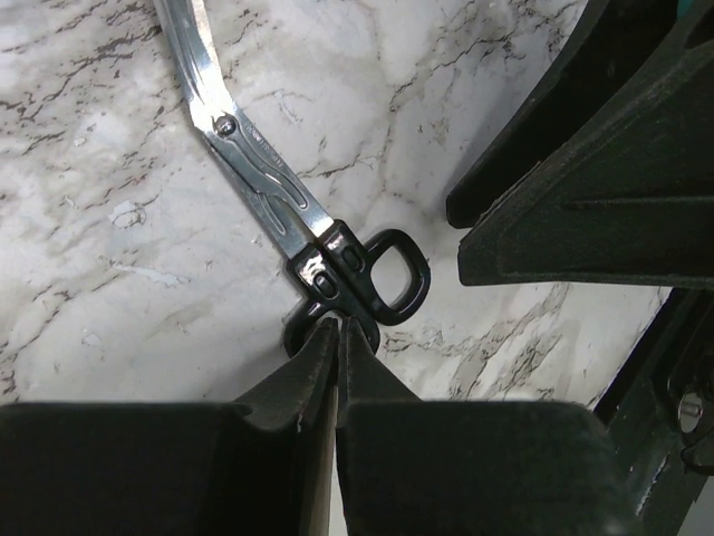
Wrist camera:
Q: camera to the surface at column 285, row 25 distance pls
(Unit: cm)
A: about 13.9 centimeters
Q: Determine whether the surface at column 212, row 471 is positioned at a distance of less than 1 centimeter from the camera.
A: no
Q: What distance is the surface at column 424, row 212 from the camera at, in cm?
A: about 17.2 centimeters
Q: Who's farther from the camera here, the surface at column 301, row 103 or the surface at column 409, row 255?
A: the surface at column 409, row 255
